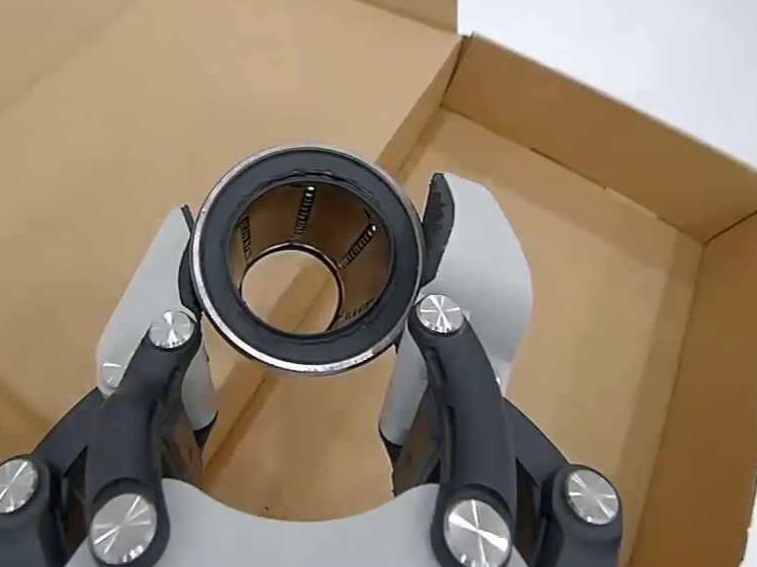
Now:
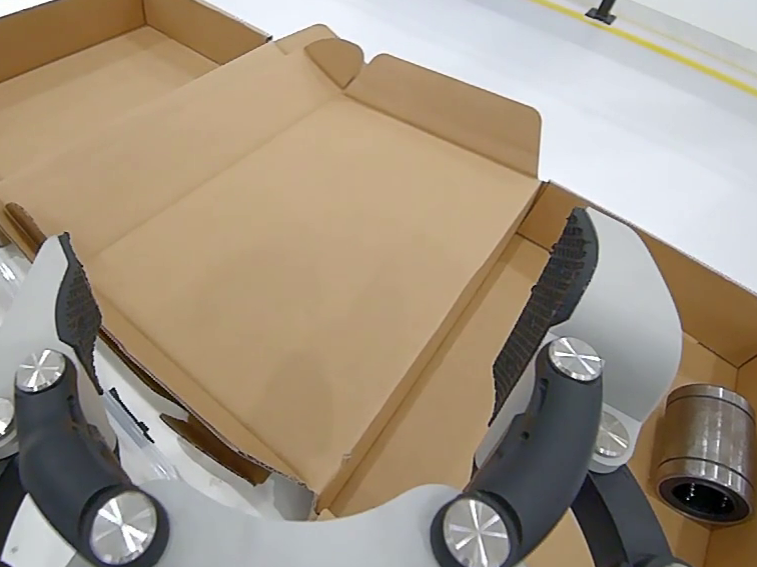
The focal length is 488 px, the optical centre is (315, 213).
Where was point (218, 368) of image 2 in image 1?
[29, 340]
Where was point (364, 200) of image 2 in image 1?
[232, 88]
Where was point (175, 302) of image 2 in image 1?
out of view
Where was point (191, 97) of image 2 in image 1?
out of view
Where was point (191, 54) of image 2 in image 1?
out of view
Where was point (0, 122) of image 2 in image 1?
out of view
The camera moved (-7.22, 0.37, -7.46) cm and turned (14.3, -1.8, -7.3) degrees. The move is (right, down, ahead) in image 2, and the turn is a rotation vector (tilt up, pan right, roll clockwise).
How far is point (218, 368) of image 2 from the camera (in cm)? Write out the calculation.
Match in image 1: (29, 340)
Lens distortion: small
Corrected for the turn = (29, 340) rotated by (-14.3, 1.8, 7.3) degrees = (1, 436)
Parallax in x = 1 − 218 = -217 px
Pixels from centre = 1 − 315 = -314 px
Depth = (focal length × move right − pixels from centre × move ahead) / parallax = (488 × (-7.22) − (-314) × (-7.46)) / (-217) = (-3523.36 − 2342.44) / (-217) = -5865.8 / (-217) = 27.0 cm
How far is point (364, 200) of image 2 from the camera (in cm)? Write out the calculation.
Match in image 1: (232, 88)
Lens distortion: small
Corrected for the turn = (232, 88) rotated by (-14.3, 1.8, 7.3) degrees = (259, 204)
Parallax in x = 259 − 364 = -105 px
Pixels from centre = 259 − 315 = -56 px
Depth = (focal length × move right − pixels from centre × move ahead) / parallax = (488 × (-7.22) − (-56) × (-7.46)) / (-105) = (-3523.36 − 417.76) / (-105) = -3941.12 / (-105) = 37.5 cm
